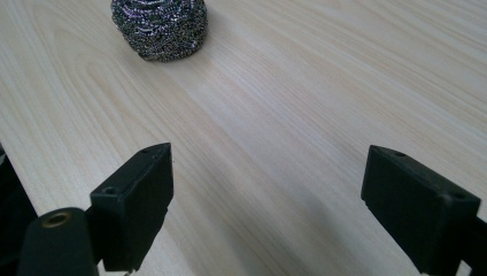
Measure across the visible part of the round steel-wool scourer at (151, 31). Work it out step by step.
Actual size ~ 5.4 cm
Opposite edges: (120, 31), (206, 31)
Apparent size = 206 - 120 = 86 px
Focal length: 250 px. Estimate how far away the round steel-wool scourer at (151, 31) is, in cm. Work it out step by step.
Distance from the camera = focal length * actual size / apparent size = 250 * 5.4 / 86 = 15.7 cm
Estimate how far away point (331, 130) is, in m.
0.14
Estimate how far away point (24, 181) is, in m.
0.14
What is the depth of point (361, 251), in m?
0.12
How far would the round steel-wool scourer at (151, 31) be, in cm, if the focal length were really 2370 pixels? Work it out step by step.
Distance from the camera = focal length * actual size / apparent size = 2370 * 5.4 / 86 = 148.8 cm
